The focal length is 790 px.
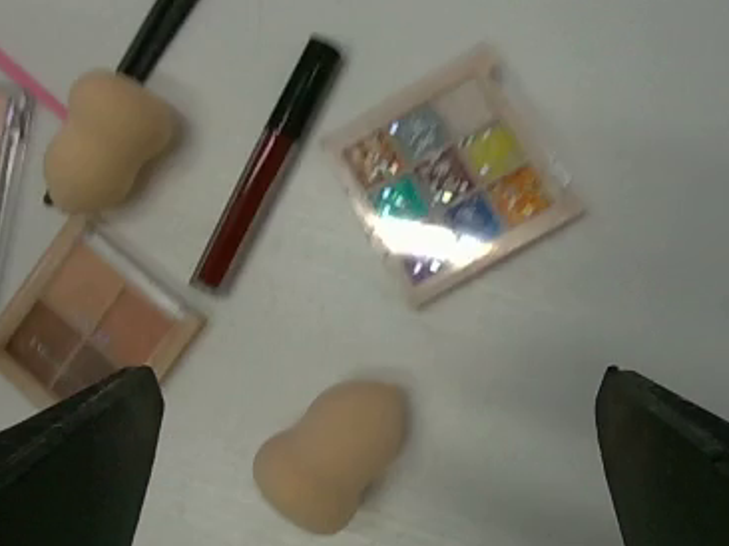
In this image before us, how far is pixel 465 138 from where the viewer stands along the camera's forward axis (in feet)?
0.928

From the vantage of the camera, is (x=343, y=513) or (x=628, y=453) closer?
(x=628, y=453)

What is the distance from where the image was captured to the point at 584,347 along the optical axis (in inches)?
10.63

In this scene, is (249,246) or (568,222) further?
(249,246)

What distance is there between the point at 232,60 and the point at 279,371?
121 millimetres

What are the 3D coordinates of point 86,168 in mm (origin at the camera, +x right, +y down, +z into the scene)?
(-100, -38, 285)

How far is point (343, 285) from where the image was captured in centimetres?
28.9

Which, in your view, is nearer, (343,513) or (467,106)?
(343,513)

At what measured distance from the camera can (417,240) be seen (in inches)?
11.19

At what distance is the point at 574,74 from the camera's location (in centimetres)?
27.8

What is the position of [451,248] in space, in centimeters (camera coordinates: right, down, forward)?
(3.1, -0.9, 28.1)

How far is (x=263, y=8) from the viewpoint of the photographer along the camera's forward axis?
11.97 inches

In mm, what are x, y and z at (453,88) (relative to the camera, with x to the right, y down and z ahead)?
(32, -67, 286)

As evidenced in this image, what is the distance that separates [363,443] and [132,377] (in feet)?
0.439

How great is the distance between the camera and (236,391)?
11.61 inches

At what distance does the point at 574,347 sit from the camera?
0.888 feet

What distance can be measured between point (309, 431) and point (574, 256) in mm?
109

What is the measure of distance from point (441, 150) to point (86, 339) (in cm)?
15.4

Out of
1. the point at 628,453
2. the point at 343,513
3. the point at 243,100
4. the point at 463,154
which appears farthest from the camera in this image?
the point at 243,100

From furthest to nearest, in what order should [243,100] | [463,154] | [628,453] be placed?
[243,100] > [463,154] > [628,453]

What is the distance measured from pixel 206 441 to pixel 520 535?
0.393ft

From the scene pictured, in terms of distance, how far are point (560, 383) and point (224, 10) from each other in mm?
190

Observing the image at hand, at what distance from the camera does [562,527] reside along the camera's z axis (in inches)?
10.51
